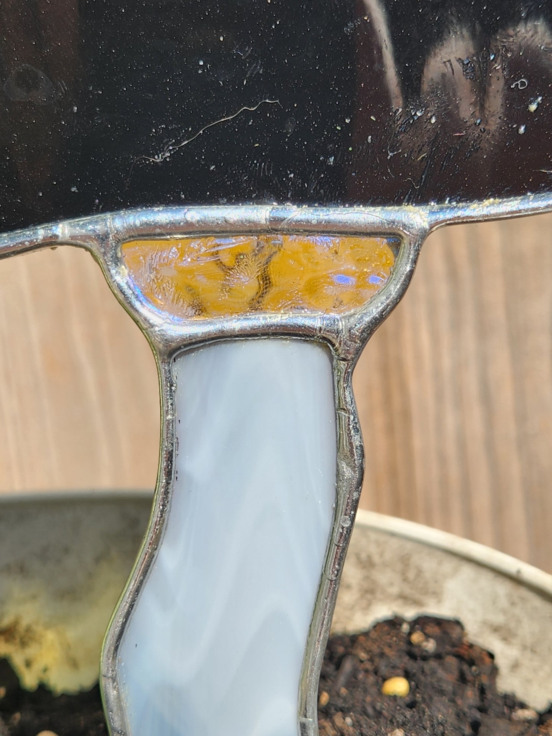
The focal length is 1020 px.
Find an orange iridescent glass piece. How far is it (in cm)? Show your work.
Pixel: (258, 274)
Opposite edges: (130, 276), (392, 267)
Apparent size = √((392 − 130)² + (276 − 267)²) = 262 px
Real size ≈ 3.1 cm
Distance = focal length × real size / apparent size = 1020 × 3.1 / 262 = 12.1 cm
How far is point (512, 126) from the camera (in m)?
0.12
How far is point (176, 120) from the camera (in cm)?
11.4
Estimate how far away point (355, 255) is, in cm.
12.0
